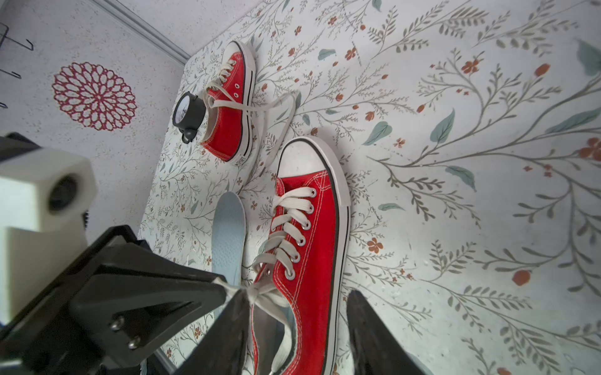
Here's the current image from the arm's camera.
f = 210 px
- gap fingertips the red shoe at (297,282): 4 in
